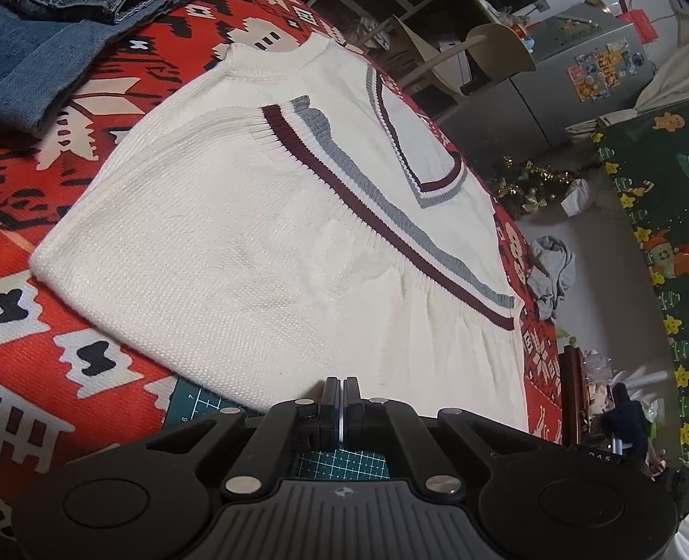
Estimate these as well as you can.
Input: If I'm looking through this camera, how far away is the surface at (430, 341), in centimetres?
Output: 24.0 centimetres
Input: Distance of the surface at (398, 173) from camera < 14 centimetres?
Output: no
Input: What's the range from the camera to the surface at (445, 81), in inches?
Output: 41.2 inches
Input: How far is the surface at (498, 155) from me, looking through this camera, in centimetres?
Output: 166.1 centimetres
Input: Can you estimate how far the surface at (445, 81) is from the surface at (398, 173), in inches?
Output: 40.6 inches
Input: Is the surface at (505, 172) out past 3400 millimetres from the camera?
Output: no
